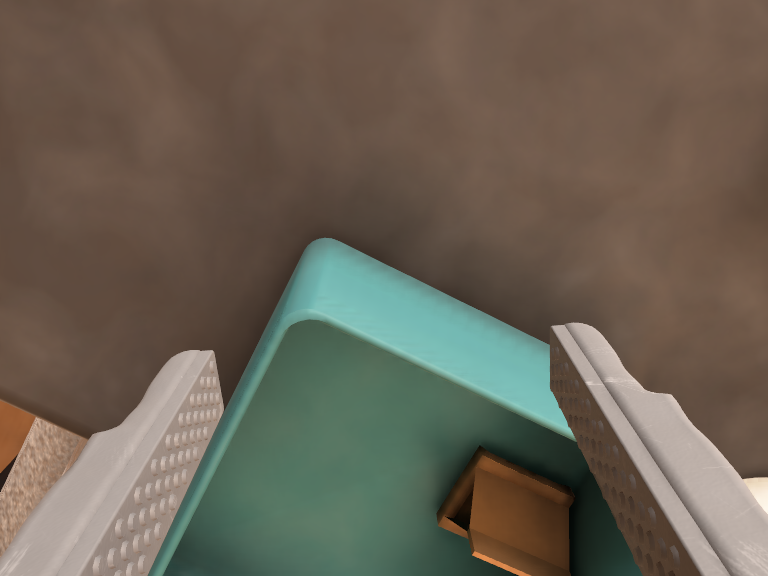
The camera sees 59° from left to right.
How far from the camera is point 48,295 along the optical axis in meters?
0.281

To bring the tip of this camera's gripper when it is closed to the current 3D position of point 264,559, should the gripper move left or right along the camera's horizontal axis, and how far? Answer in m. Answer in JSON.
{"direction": "left", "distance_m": 0.056}

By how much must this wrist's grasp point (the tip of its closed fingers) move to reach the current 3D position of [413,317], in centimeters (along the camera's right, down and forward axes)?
(1.0, -1.0, 6.1)

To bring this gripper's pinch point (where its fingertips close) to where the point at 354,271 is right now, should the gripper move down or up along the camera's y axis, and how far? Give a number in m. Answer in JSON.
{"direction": "up", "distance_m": 0.026}

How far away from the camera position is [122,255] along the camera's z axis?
0.907 feet

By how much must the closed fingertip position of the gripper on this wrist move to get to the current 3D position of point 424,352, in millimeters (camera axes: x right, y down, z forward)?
(12, -1, 35)

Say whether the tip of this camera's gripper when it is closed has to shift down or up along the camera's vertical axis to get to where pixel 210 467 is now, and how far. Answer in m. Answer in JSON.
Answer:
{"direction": "down", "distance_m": 0.034}

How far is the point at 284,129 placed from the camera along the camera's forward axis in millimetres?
262

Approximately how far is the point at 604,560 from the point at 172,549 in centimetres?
16.4

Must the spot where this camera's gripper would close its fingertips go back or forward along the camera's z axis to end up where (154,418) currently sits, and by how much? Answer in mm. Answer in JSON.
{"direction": "back", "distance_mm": 34}

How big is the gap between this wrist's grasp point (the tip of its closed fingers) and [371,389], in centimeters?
12.9

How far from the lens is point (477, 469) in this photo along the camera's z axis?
294mm

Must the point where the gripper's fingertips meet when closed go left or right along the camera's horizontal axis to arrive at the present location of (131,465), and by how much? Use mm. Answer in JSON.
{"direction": "left", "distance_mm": 44}

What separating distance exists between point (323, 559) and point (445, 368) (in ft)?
0.549

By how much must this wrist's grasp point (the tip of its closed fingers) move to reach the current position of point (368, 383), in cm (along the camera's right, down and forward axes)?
(-0.7, 2.1, 12.6)

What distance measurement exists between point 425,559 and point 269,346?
0.178 meters

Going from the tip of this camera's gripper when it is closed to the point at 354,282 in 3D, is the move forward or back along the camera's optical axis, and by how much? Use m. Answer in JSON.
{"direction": "forward", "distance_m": 0.064}

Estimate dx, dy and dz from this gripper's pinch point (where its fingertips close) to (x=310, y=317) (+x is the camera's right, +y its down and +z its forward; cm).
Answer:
(-2.0, -1.1, 2.4)

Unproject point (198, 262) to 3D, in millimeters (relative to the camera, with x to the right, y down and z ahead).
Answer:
(-76, -10, 278)

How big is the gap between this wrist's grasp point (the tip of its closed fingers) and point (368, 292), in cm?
6.4
